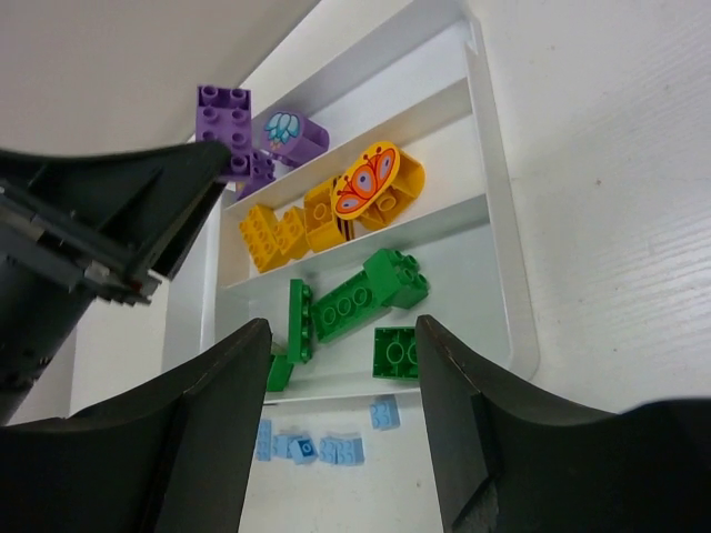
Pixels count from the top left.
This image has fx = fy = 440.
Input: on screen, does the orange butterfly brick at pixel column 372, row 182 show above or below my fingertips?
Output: above
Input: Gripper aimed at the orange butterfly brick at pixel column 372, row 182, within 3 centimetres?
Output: nope
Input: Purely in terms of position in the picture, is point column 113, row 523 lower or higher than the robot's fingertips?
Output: lower
